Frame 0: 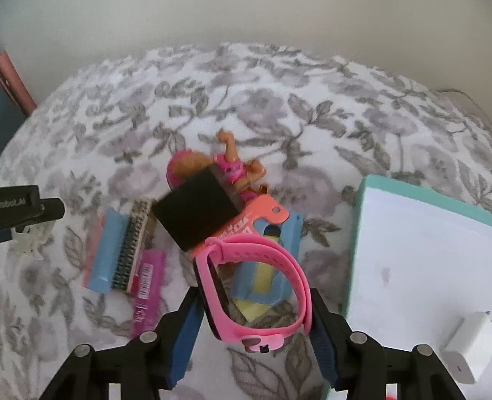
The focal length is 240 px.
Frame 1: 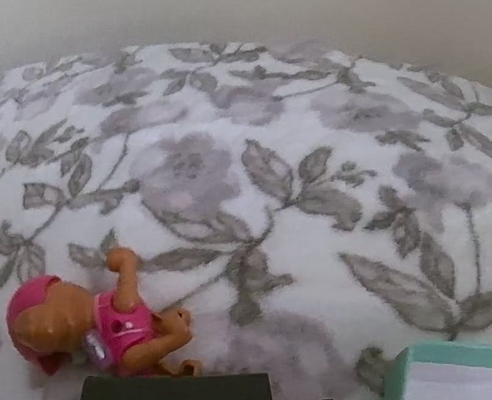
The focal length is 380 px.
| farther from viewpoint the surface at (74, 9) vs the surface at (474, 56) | surface at (74, 9) |
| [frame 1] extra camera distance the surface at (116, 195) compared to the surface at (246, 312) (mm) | 58 |
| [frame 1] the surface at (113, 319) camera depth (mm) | 125 |
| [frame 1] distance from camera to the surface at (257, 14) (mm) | 351 |
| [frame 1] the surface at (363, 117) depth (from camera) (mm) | 244 |
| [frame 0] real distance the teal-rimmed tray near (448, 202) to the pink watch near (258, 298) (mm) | 169 |
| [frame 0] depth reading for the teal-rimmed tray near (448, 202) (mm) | 139 |
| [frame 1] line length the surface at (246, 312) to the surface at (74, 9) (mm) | 426 |
